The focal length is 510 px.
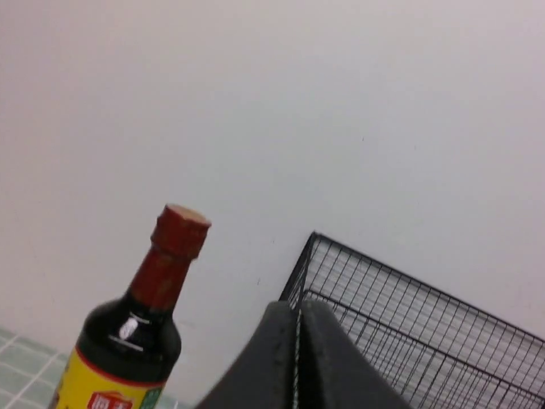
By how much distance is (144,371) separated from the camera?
0.271m

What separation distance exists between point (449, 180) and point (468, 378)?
0.820 ft

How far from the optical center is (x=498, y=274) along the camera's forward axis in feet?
1.984

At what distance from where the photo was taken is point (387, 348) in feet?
2.035

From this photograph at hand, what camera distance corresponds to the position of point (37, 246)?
0.593 m

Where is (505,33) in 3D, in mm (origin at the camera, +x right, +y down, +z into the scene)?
(256, -187, 560)

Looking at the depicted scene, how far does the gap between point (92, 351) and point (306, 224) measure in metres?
0.356

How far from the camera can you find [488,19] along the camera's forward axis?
1.829ft

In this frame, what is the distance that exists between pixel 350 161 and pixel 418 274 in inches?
6.27

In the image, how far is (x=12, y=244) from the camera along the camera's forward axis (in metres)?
0.592

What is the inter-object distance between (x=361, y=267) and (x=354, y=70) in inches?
8.91

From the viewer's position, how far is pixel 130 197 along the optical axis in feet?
1.923

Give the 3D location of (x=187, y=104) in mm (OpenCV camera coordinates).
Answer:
(-94, -111, 571)

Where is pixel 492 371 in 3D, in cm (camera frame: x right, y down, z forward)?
(27.2, 20.6, 62.6)

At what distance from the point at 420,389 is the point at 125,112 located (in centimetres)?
48.1

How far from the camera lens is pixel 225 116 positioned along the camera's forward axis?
0.574m

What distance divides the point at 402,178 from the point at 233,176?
0.637ft

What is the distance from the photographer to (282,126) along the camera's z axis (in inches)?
22.68
